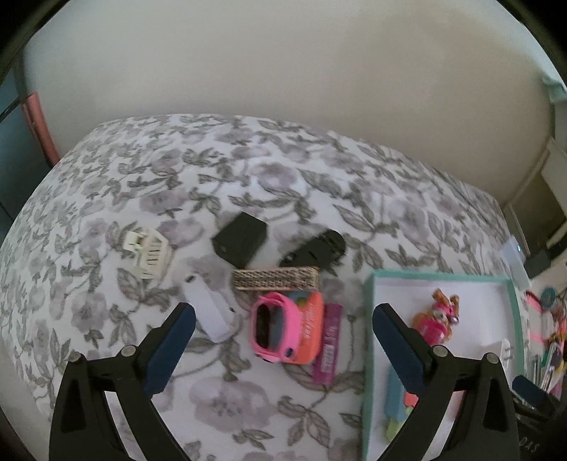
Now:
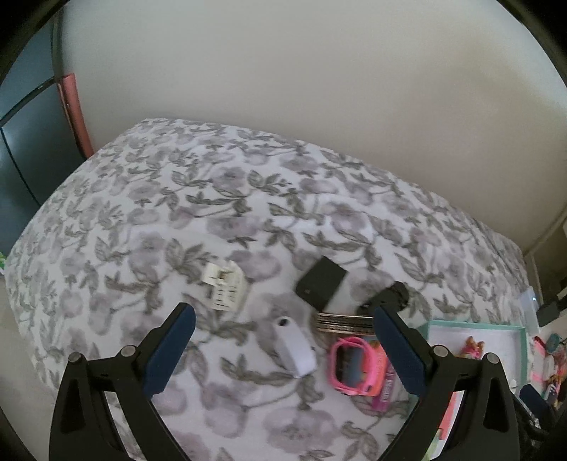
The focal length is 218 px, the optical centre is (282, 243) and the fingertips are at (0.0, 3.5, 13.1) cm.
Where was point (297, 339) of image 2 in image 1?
[204, 297]
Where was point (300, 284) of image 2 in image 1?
[215, 243]
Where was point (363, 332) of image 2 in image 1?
[283, 286]
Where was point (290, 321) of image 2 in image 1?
[197, 277]
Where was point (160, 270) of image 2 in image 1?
[101, 251]
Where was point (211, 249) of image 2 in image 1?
[142, 224]
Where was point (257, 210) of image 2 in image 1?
[186, 182]
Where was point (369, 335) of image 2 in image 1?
[291, 289]
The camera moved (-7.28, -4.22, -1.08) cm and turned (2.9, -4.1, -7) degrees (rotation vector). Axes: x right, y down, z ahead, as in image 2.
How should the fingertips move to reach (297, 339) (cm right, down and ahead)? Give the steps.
In image 1: (204, 297)
Lens distortion: too large to triangulate
Depth ~ 17.7 cm
Right of the camera ~ 1.3 cm
Down from the camera ~ 8.4 cm
From the fingertips = (right, down, depth) - fingertips = (1.3, 8.4, 17.7) - (0.0, 3.5, 13.1) = (1.3, 4.9, 4.6) cm
Between the fingers? no
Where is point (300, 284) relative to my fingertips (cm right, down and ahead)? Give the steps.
In image 1: (215, 243)
Lens distortion: small
Without the rotation = (215, 243) rotated by (-2.9, 4.1, 7) degrees = (231, 247)
Parallax in x = 231 - 300 = -69 px
Pixels from centre = 231 - 282 = -51 px
Depth = (focal length * move right - pixels from centre * move ahead) / parallax = (218 * (-7.28) - (-51) * (-1.08)) / (-69) = (-1587.04 - 55.08) / (-69) = -1642.12 / (-69) = 23.8 cm
Right of the camera = (x - centre x) * depth / focal length = (300 - 282) * 23.8 / 218 = 2.0 cm
Down from the camera = (y - centre y) * depth / focal length = (284 - 243) * 23.8 / 218 = 4.5 cm
From the fingertips = (right, down, depth) - fingertips = (2.0, 4.5, 23.8) - (0.0, 3.5, 13.1) = (2.0, 1.0, 10.7) cm
Between the fingers? no
